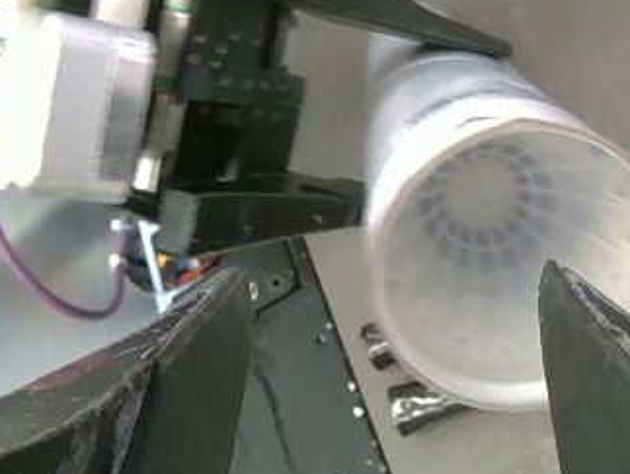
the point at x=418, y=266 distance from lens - 17.9 cm
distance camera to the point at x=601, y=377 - 10.2 cm
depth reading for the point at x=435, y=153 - 15.3 cm
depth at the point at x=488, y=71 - 23.5 cm
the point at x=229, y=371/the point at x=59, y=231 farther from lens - the point at x=59, y=231
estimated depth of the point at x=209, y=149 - 27.3 cm
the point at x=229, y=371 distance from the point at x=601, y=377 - 6.1 cm
